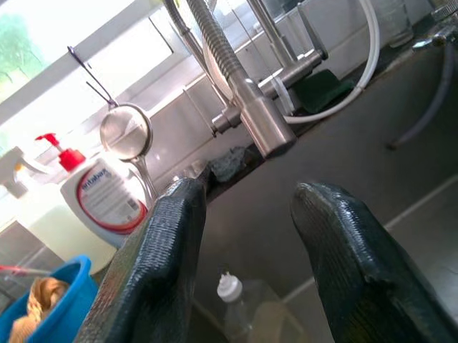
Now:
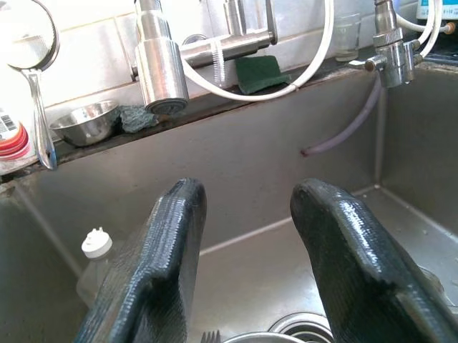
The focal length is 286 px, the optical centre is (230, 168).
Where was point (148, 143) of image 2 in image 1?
[243, 186]
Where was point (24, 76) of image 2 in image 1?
[133, 164]
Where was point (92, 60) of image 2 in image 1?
[176, 132]
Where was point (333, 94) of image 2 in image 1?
[402, 80]
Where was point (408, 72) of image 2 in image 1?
out of view
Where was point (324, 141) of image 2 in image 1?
[408, 128]
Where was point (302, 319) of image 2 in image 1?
out of view
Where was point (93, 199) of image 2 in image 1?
[210, 249]
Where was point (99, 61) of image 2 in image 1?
[182, 131]
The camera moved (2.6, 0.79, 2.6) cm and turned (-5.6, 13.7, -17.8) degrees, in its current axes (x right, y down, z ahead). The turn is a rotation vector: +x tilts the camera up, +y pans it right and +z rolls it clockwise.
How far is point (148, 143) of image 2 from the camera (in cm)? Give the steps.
Match in image 1: (243, 186)
Lens distortion: small
With the camera's turn undone = (243, 186) rotated by (5.6, -13.7, 17.8) degrees = (173, 151)
Shift in x = 173 − 148 = 25 px
Pixels from centre = 173 − 230 = -57 px
Depth = (focal length × move right − pixels from centre × move ahead) ÷ shift = (286 × 2.6 − (-57) × 2.6) ÷ 25 = (743.6 − (-148.2)) ÷ 25 = 891.8 ÷ 25 = 35.7 cm
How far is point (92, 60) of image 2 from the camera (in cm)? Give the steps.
Match in image 1: (176, 132)
Lens distortion: small
With the camera's turn undone = (176, 132) rotated by (5.6, -13.7, 17.8) degrees = (120, 72)
Shift in x = 120 − 92 = 28 px
Pixels from centre = 120 − 230 = -110 px
Depth = (focal length × move right − pixels from centre × move ahead) ÷ shift = (286 × 2.6 − (-110) × 2.6) ÷ 28 = (743.6 − (-286)) ÷ 28 = 1029.6 ÷ 28 = 36.8 cm
